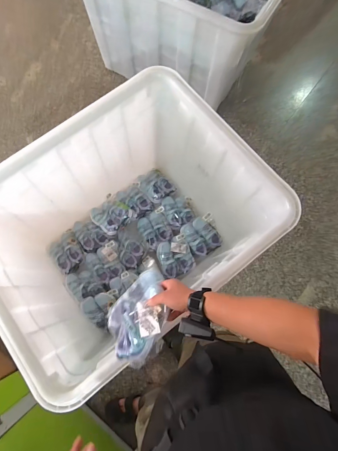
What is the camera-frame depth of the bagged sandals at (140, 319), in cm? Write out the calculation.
Edge pixels: (153, 259), (122, 360)
Physical size parallel to the image plane ≈ 26.7 cm
Apparent size = √((153 − 122)² + (360 − 259)²) = 106 px
Focal length ≈ 260 px
Depth = focal length × physical size / apparent size = 260 × 26.7 / 106 = 65.5 cm
